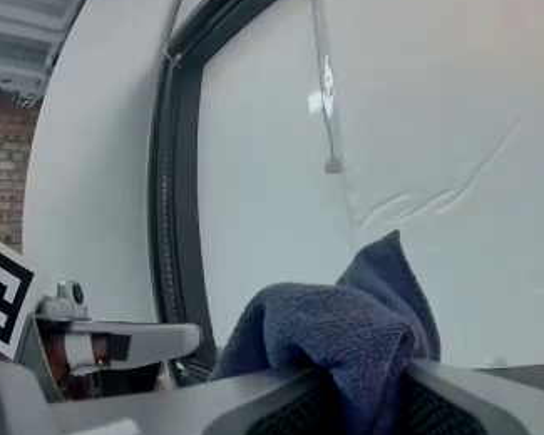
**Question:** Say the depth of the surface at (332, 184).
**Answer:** 34.6 cm

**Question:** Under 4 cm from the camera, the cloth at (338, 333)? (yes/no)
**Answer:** no

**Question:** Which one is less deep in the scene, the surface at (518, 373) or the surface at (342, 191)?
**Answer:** the surface at (518, 373)

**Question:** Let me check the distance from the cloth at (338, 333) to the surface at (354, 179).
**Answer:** 26.9 cm

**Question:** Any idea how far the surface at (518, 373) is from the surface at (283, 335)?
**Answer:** 26.3 cm

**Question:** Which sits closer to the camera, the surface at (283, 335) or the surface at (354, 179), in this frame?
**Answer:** the surface at (283, 335)

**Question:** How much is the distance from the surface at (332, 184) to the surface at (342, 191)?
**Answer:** 2.0 cm

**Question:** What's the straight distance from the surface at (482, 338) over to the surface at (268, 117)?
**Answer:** 47.4 cm

